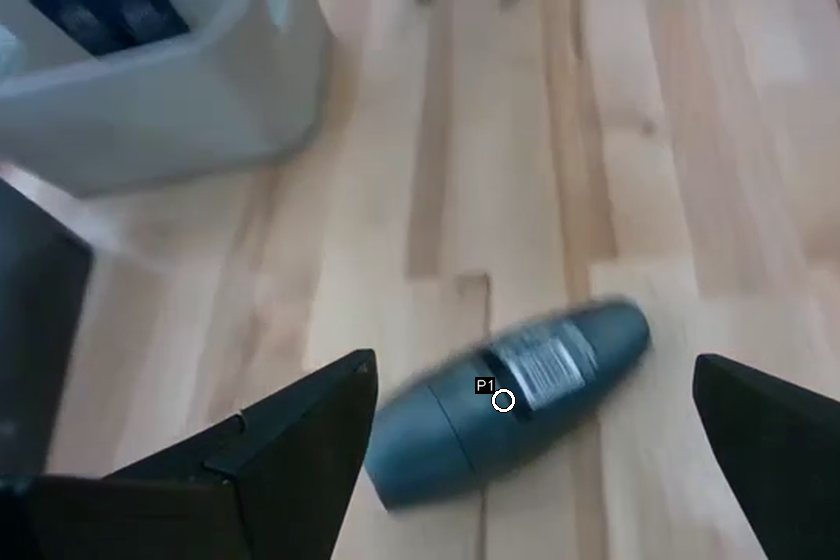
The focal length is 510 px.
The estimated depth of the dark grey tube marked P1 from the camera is 16 centimetres.
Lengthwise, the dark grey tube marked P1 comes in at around 11 centimetres.
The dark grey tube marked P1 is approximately 4 centimetres in width.
